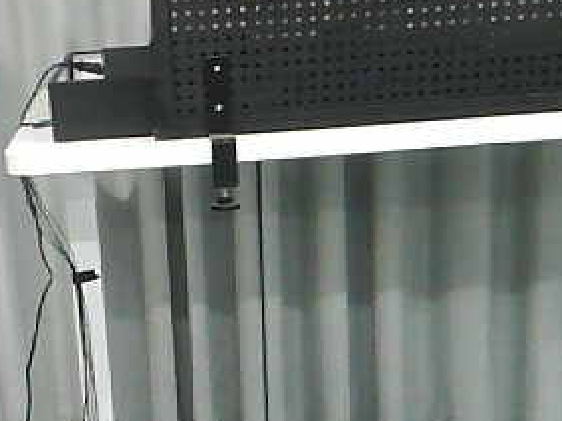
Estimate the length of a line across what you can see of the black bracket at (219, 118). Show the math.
True span ~ 17.6 cm
Opposite edges: (215, 55), (227, 210)
Span in pixels = sqrt((227 - 215)**2 + (210 - 55)**2) = 155 px
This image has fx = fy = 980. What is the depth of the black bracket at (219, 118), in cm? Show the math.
Depth = focal length * true span / span in pixels = 980 * 17.6 / 155 = 111.3 cm
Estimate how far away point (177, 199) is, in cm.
187.2
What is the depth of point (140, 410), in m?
2.050
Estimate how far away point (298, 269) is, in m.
1.928
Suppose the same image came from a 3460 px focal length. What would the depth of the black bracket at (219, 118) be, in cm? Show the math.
Depth = focal length * true span / span in pixels = 3460 * 17.6 / 155 = 392.9 cm
